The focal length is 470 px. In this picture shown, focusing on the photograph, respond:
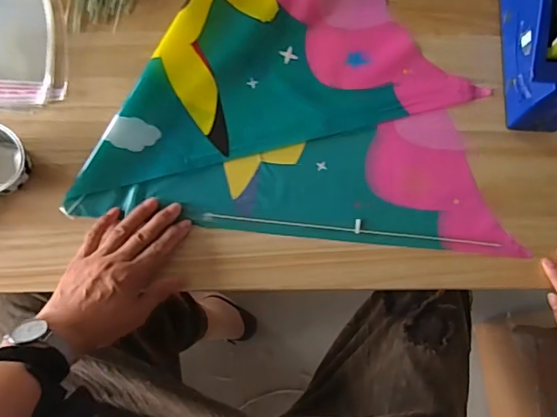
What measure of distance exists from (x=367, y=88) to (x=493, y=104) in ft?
0.560

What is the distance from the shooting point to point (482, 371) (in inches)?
40.74

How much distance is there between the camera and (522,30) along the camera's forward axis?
579 millimetres

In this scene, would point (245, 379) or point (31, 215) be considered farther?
point (245, 379)

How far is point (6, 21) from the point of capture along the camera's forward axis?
642mm

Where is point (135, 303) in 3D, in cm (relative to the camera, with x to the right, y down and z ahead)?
(-15.3, 10.6, 53.1)

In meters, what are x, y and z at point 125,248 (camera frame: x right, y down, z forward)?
(-0.164, 0.046, 0.543)

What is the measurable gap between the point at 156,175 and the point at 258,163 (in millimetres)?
120

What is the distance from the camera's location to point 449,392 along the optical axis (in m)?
0.524

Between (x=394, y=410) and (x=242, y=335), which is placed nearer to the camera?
(x=394, y=410)

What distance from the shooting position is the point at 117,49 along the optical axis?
0.647 metres

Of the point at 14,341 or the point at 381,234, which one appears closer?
the point at 14,341

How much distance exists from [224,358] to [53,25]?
70.9cm

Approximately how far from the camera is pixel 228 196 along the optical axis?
0.593 metres

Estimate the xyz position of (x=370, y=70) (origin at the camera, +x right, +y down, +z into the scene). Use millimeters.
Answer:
(123, -179, 628)

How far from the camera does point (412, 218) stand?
1.899ft

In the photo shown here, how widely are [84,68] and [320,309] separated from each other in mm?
729

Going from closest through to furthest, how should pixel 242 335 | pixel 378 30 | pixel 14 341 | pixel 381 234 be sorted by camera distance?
pixel 14 341, pixel 381 234, pixel 378 30, pixel 242 335

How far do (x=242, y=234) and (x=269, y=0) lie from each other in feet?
0.994

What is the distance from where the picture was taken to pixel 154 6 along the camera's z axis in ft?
2.162

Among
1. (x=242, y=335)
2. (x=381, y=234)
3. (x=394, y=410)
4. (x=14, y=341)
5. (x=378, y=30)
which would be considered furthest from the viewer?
(x=242, y=335)

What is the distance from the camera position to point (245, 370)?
1058 mm
